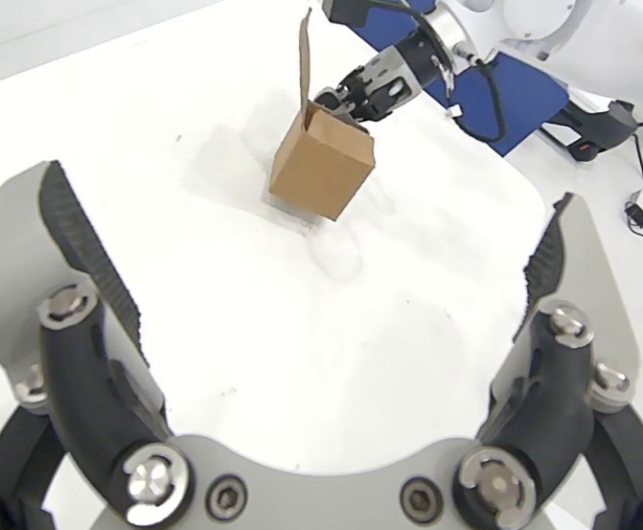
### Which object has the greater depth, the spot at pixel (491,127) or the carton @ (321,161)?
spot at pixel (491,127)

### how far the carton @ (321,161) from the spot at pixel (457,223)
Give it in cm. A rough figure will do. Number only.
27

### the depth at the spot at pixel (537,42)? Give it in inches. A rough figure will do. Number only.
17

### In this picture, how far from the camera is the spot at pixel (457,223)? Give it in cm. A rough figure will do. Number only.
63

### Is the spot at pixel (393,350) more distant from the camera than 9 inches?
yep

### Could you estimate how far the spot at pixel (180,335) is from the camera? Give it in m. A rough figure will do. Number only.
0.39

